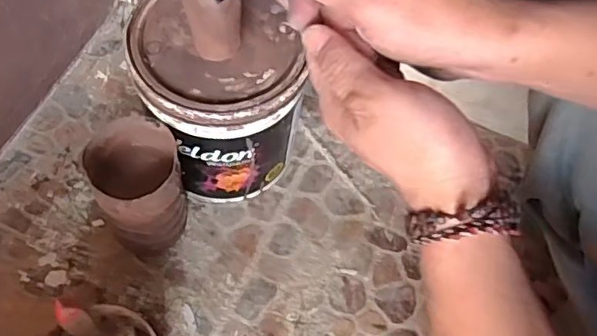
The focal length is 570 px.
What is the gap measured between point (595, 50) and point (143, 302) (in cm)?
49.0

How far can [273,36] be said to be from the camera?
1.811 feet

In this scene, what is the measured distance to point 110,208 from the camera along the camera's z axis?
0.518 meters

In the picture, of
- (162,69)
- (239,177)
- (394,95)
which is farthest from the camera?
(239,177)

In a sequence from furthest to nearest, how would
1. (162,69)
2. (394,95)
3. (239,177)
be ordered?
1. (239,177)
2. (162,69)
3. (394,95)

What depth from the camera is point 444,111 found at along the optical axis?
0.269 meters

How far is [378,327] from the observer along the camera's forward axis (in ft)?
2.083

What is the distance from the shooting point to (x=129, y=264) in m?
0.628

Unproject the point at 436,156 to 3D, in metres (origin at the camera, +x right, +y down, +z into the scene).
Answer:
(0.061, -0.006, 0.268)

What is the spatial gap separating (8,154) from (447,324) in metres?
0.590

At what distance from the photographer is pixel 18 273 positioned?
0.611 meters

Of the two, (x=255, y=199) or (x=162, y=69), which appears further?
(x=255, y=199)

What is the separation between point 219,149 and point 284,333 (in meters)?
0.209

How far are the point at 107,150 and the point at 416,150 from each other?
0.361m

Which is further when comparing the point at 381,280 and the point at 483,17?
the point at 381,280

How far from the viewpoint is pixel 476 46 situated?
0.927ft

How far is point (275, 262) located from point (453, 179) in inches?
15.84

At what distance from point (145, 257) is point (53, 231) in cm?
11.2

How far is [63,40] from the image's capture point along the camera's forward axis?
2.224 feet

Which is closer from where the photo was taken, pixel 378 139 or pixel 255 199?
pixel 378 139

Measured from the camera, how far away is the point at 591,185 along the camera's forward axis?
1.262 feet

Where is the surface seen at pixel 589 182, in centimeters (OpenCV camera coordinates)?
(18.0, 0.7, 38.4)

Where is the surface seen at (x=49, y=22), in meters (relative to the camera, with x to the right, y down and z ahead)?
(-0.296, -0.172, 0.642)
